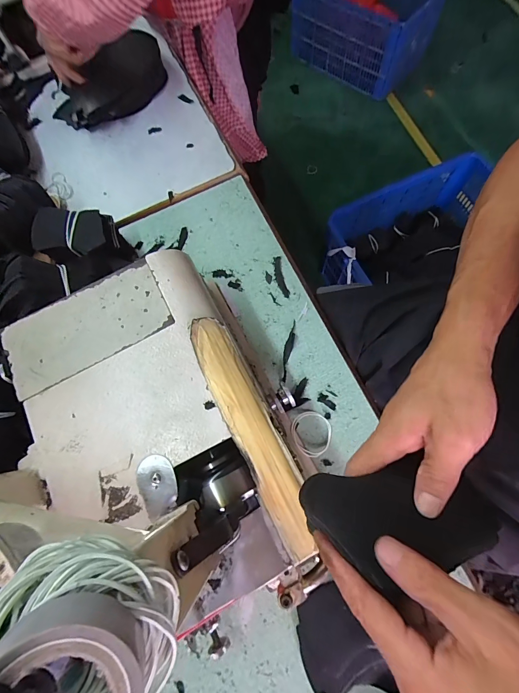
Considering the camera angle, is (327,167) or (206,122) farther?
(327,167)

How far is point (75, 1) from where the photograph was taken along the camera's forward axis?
0.42m

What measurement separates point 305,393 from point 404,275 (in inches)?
36.92

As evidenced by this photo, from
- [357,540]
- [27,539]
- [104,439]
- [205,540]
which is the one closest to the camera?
[27,539]

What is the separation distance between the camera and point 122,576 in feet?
0.40

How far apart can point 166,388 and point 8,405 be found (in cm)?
19.2

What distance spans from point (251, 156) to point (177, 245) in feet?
1.47

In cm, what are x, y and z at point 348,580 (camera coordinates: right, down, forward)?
(5.5, 14.5, 19.6)

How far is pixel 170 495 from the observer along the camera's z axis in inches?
11.34

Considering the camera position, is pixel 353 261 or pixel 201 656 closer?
pixel 201 656

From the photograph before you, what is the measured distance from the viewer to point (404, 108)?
1.52 meters

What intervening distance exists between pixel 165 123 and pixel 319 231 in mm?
993

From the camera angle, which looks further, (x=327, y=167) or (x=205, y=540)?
(x=327, y=167)

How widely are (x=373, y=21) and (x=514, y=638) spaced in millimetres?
1914

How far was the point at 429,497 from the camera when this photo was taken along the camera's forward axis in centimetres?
21.6

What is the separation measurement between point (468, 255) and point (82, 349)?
1.212 feet

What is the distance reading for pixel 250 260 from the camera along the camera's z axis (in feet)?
1.67

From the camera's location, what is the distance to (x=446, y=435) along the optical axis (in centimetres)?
19.7

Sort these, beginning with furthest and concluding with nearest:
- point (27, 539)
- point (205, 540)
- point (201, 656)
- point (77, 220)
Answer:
point (77, 220) > point (201, 656) > point (205, 540) > point (27, 539)

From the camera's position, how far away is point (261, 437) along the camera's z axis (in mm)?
303

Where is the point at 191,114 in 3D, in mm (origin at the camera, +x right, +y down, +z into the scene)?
(-125, -423, 580)

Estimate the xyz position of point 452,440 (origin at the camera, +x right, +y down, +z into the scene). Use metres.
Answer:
(0.119, 0.058, 0.196)

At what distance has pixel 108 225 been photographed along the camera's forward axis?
0.46 metres
